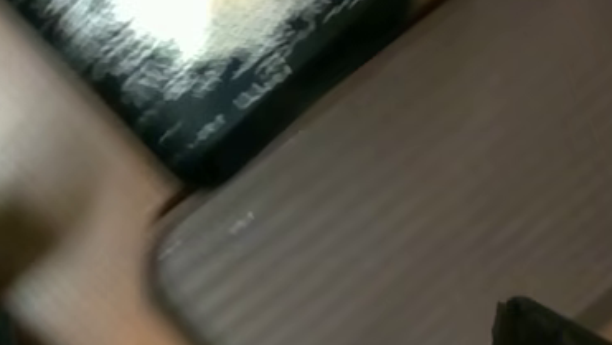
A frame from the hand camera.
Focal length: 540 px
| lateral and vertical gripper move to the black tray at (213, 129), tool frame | left by 0.8 inches, down by 2.6 inches |
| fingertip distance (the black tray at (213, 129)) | 9.3 inches |
